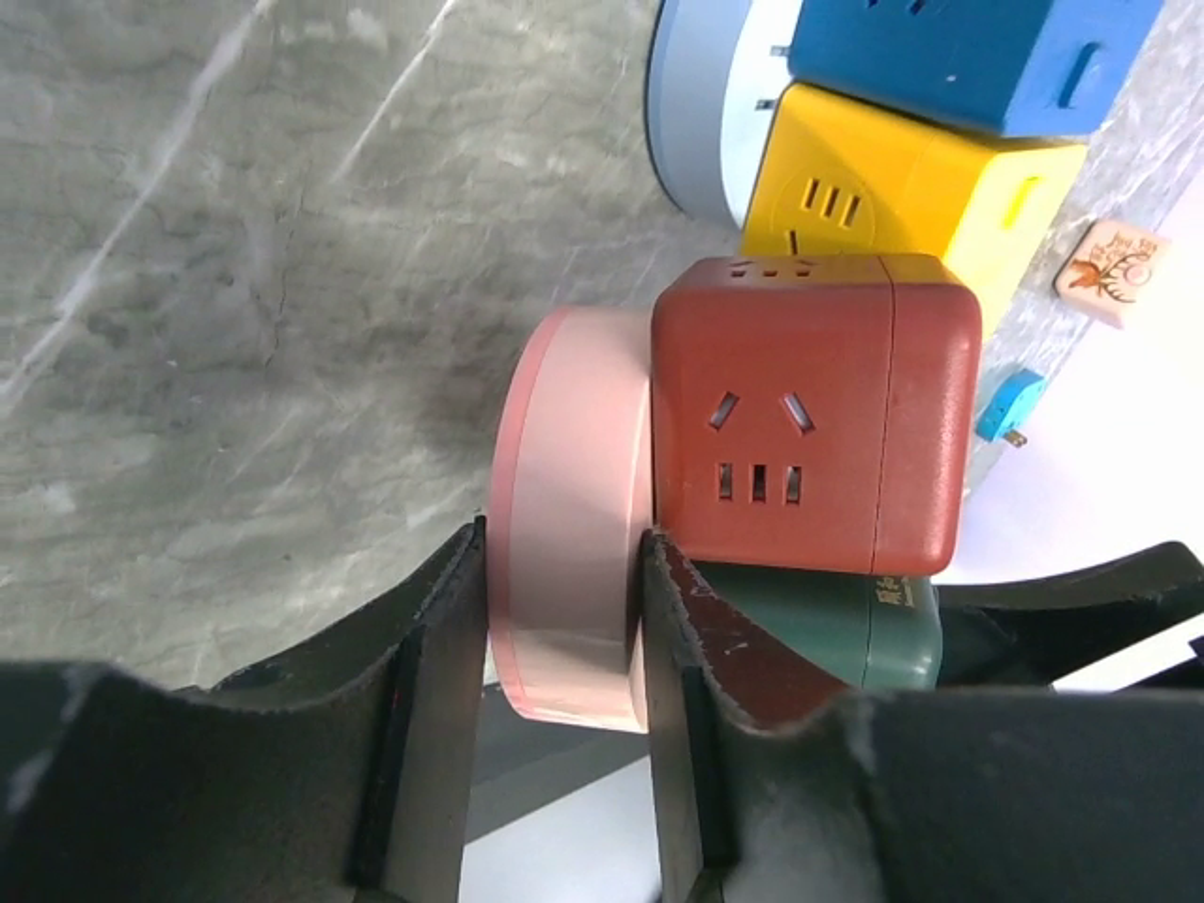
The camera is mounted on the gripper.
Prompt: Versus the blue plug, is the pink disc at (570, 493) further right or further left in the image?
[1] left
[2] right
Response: 1

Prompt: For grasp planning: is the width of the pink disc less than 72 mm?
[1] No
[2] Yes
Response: 2

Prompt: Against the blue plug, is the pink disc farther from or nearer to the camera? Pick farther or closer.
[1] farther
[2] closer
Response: 2

